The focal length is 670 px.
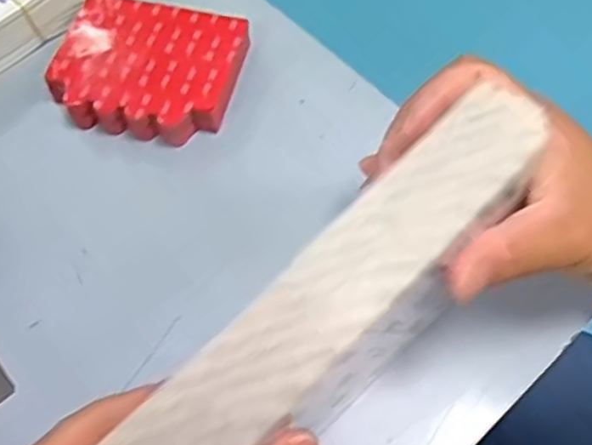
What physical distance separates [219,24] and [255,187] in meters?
0.11

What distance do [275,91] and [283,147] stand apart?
0.04m

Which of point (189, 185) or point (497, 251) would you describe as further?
point (189, 185)

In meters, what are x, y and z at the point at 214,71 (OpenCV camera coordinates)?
(-0.049, -0.090, 0.405)

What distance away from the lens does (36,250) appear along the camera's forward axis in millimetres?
380

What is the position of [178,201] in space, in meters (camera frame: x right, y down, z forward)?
(-0.070, -0.013, 0.399)

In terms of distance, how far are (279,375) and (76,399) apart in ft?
0.56

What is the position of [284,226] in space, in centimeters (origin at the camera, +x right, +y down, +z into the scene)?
(-0.7, 0.3, 39.7)

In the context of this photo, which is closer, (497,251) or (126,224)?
(497,251)

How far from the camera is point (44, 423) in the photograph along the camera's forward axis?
13.18 inches

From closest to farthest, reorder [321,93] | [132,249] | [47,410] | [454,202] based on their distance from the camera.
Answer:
[454,202] < [47,410] < [132,249] < [321,93]

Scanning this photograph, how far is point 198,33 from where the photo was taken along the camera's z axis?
41.8cm

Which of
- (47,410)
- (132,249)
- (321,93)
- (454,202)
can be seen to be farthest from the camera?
(321,93)

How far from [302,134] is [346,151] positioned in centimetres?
2.9

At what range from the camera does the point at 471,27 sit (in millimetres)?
2139

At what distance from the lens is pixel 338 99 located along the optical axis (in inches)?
16.65

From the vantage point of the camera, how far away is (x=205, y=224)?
396 millimetres

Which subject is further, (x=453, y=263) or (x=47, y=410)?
(x=47, y=410)

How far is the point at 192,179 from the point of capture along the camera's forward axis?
40.4 cm

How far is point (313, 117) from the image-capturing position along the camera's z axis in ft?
1.37

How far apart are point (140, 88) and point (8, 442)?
0.21 m

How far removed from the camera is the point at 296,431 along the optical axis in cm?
23.2

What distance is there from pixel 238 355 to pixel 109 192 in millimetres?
211
